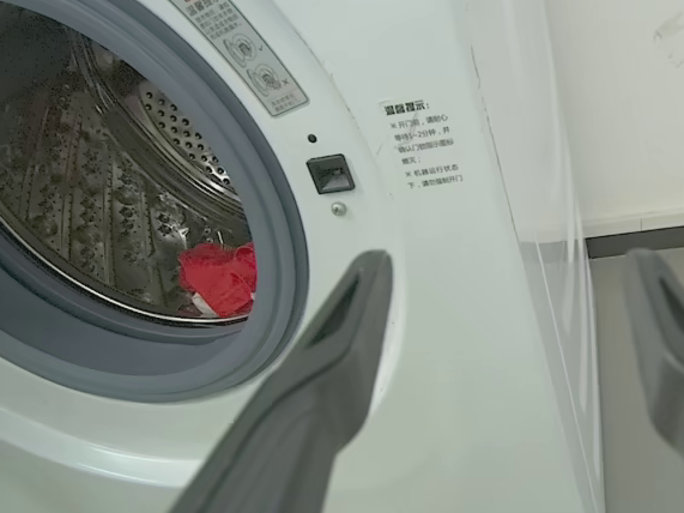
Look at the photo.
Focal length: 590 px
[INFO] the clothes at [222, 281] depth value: 57.5 centimeters
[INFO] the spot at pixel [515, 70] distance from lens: 37.2 centimeters
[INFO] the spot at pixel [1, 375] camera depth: 57.2 centimeters
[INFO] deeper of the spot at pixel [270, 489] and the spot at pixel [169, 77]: the spot at pixel [169, 77]
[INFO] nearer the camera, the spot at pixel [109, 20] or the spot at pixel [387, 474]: the spot at pixel [109, 20]
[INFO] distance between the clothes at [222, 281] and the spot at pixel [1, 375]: 18.8 centimeters
